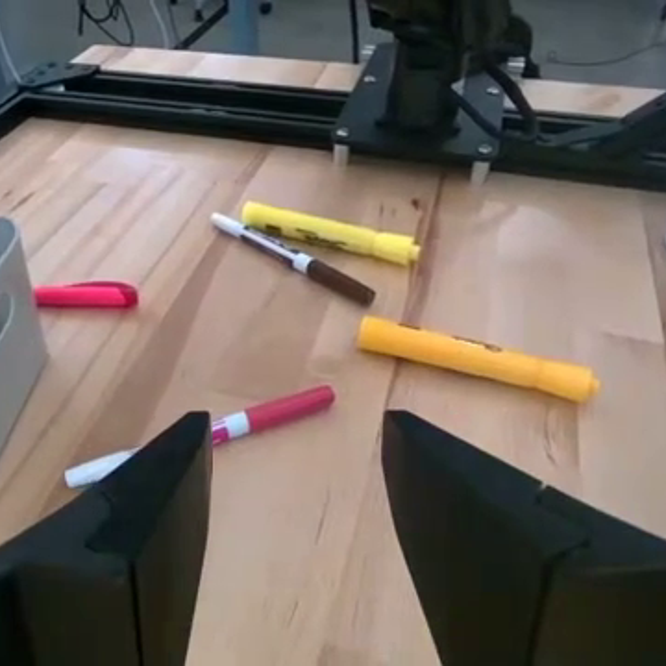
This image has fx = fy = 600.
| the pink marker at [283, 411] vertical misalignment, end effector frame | 81 mm down |
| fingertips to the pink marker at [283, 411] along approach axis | 173 mm |
